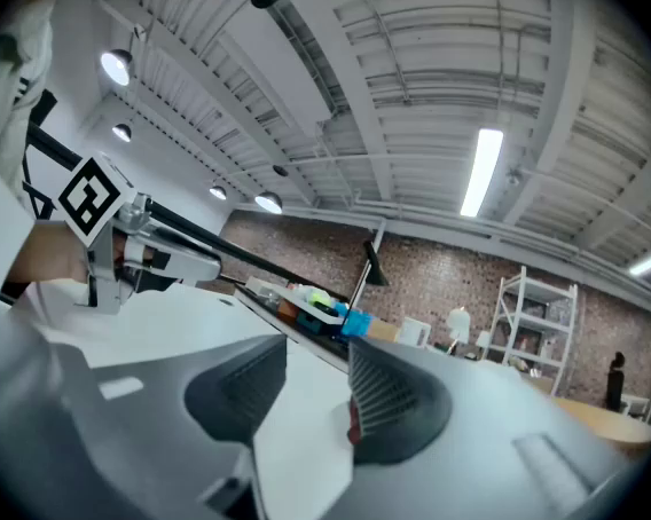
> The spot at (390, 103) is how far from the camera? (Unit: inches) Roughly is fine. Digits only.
57
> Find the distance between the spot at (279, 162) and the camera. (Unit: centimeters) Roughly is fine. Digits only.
298
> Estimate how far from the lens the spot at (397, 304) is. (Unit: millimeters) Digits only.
2587
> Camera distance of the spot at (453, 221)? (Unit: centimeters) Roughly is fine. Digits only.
227
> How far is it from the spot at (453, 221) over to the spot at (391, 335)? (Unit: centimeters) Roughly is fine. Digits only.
249
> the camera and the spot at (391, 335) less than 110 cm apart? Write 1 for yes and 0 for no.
1
